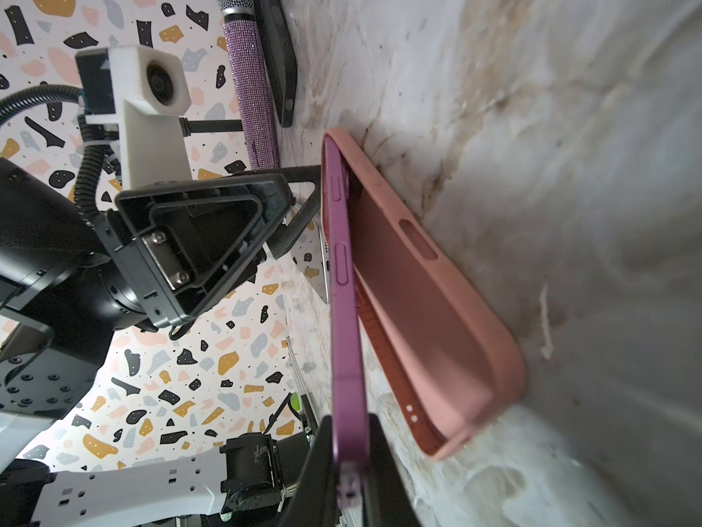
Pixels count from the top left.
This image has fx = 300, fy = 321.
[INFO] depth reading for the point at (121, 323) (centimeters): 22
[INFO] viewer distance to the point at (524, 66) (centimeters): 7
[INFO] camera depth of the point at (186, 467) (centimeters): 39
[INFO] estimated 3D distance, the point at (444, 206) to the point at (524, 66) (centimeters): 4
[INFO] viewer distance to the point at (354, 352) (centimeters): 8
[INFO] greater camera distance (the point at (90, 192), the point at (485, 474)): point at (90, 192)
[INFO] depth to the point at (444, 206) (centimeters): 10
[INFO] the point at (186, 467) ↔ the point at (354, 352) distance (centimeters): 45
